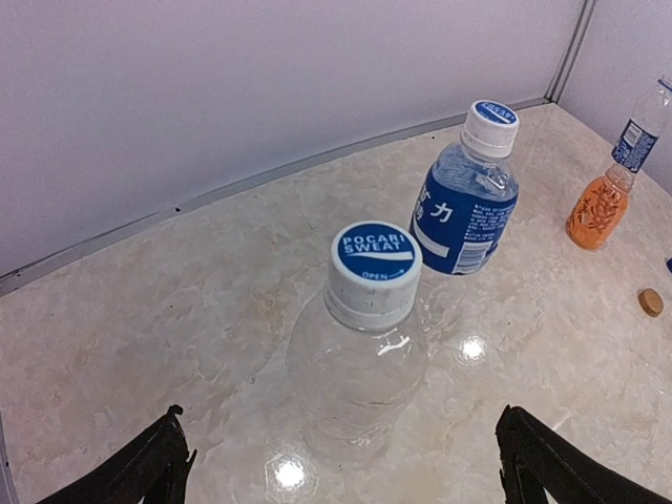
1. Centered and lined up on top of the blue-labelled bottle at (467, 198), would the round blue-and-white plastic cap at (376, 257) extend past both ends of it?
no
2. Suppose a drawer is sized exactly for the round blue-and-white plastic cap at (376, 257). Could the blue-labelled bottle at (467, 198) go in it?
no
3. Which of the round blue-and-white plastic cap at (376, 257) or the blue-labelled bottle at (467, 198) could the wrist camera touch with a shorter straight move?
the round blue-and-white plastic cap
